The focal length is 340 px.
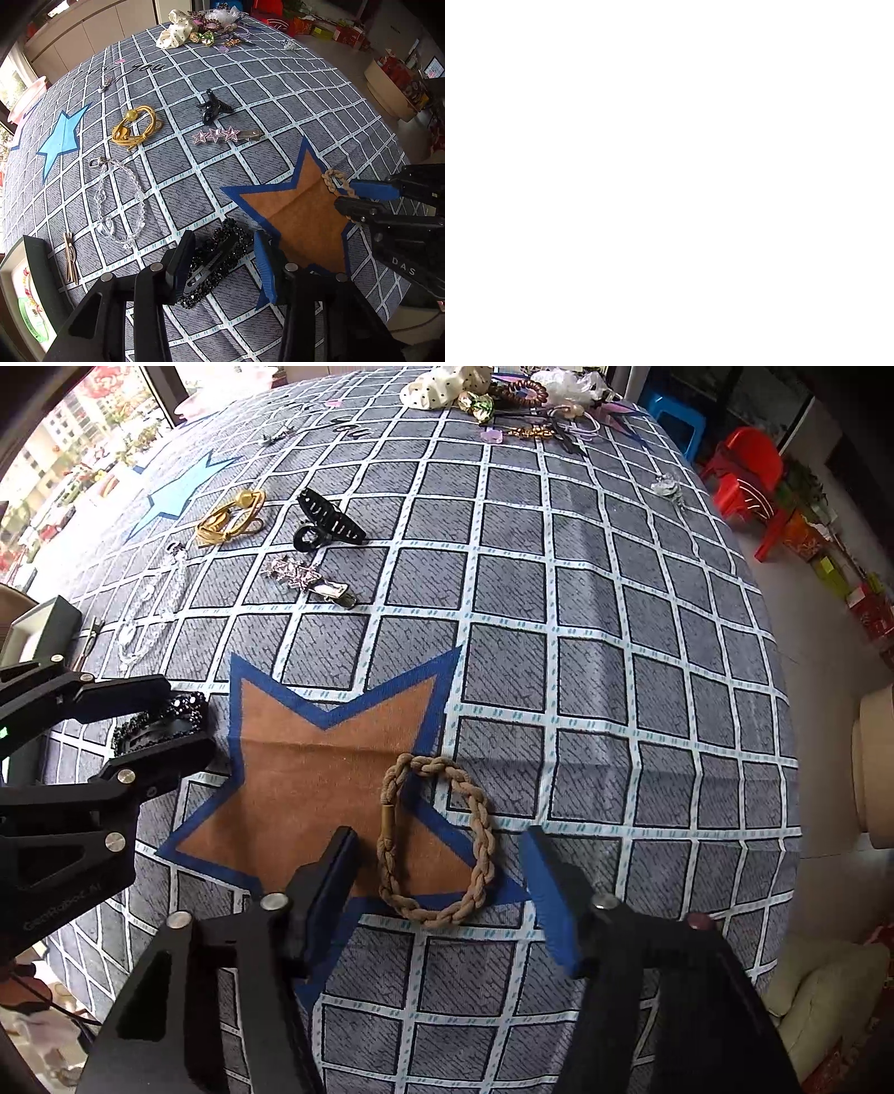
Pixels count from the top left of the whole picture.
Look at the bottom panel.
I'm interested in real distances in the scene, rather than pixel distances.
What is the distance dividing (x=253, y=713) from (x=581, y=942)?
145 millimetres

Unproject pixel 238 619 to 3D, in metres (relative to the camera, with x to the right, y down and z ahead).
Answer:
(-0.100, -0.065, 0.144)

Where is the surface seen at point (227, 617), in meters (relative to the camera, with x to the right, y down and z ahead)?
(-0.110, -0.068, 0.146)

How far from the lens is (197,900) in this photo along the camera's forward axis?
0.384 feet

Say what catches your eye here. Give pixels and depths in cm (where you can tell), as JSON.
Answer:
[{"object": "grey checked cloth", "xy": [615, 644], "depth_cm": 13.9}, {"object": "blue stool", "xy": [674, 414]}, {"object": "window", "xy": [67, 455]}]

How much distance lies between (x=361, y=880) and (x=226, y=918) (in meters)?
0.059

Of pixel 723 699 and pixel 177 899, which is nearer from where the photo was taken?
pixel 177 899

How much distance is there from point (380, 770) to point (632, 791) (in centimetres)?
10.3

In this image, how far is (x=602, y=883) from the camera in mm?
118

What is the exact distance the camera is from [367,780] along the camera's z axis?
128 millimetres

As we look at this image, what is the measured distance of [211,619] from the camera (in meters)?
0.146

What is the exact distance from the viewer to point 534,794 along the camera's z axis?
4.98 inches

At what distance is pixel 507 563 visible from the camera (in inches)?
5.85

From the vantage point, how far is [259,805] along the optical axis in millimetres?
126

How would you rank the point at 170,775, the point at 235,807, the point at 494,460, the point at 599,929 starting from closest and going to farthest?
1. the point at 599,929
2. the point at 170,775
3. the point at 235,807
4. the point at 494,460

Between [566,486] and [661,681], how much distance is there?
141 mm

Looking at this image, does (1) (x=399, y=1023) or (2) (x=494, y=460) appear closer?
(1) (x=399, y=1023)

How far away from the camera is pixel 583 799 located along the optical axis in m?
0.126
